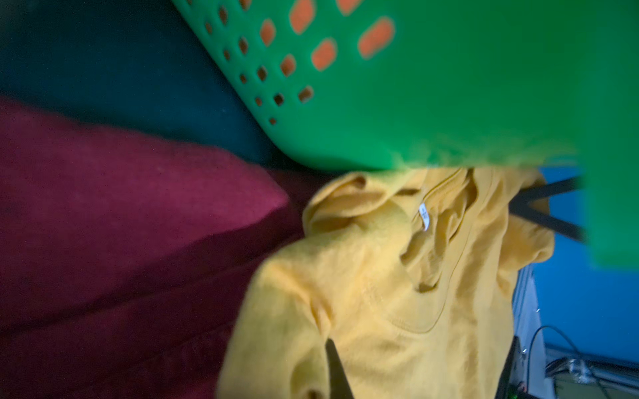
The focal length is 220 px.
**Question:** Check the photo: how much farther is the point at (390, 386) than the point at (235, 68)? Answer in cm. Use a full sentence.
**Answer:** The range offset of the point at (390, 386) beyond the point at (235, 68) is 4.3 cm.

**Question:** Guess how far the point at (577, 381) is from the lens. Answer in cm. Use a full sentence.
**Answer:** From the viewpoint of this photo, the point at (577, 381) is 45.4 cm away.

**Question:** The point at (465, 272) closer than the point at (542, 358)?
**Answer:** Yes

**Question:** Which sits closer to the camera, the point at (509, 243) or the point at (169, 249), in this frame? Use a full sentence.
**Answer:** Between the point at (509, 243) and the point at (169, 249), the lens is nearest to the point at (169, 249).

**Question:** From the point at (169, 249), how far is the point at (542, 358)? Answer in cm. Use a full sentence.
**Answer:** The point at (169, 249) and the point at (542, 358) are 72.5 cm apart.

**Question:** What is the Euclidean distance between the point at (577, 381) and the point at (390, 386)? Answer in cm. Use a full sentence.
**Answer:** The distance separating the point at (577, 381) and the point at (390, 386) is roughly 63.3 cm.

**Question:** What distance is there between the point at (509, 243) and the point at (465, 272)? Answer in cm. Use a full sentence.
**Answer:** A string stretched from the point at (509, 243) to the point at (465, 272) would measure 7.3 cm.

